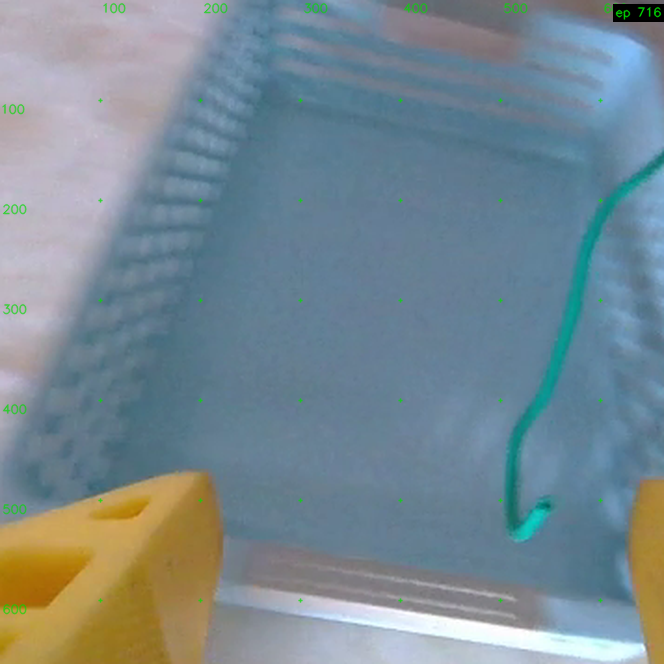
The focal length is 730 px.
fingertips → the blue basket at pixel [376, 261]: 26.0 cm
